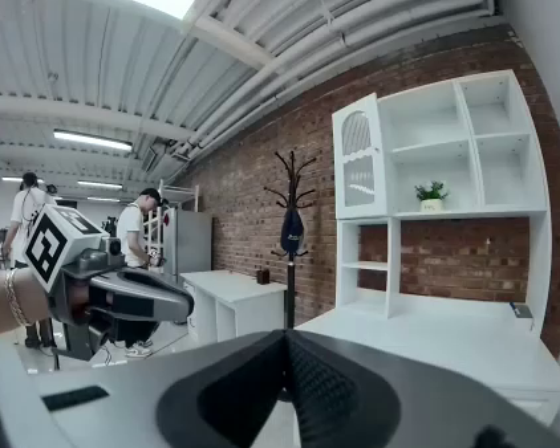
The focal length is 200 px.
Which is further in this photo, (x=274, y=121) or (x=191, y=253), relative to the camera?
(x=191, y=253)

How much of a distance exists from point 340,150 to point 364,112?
25.9 cm

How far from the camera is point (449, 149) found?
0.760 meters

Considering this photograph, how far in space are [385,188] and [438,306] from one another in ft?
2.299

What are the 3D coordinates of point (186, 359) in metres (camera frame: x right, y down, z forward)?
(-0.037, 0.054, 0.066)

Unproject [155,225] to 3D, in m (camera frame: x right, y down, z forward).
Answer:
(-2.191, 0.025, 3.220)

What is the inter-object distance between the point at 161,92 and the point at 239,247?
7.339 feet

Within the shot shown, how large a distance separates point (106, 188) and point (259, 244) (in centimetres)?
509.7

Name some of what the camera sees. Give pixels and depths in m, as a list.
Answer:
- cabinet door [357, 155]: 1.022 m

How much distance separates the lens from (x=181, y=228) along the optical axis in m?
2.470

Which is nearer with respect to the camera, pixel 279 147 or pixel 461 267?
pixel 461 267

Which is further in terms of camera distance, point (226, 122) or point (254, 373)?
point (226, 122)

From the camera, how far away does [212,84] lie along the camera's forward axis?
6.841ft

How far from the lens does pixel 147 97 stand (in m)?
2.149

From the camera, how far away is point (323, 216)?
5.067 feet

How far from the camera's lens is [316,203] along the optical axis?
1600 mm

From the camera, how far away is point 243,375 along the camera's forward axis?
0.069 m

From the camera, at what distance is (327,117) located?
157.5 cm
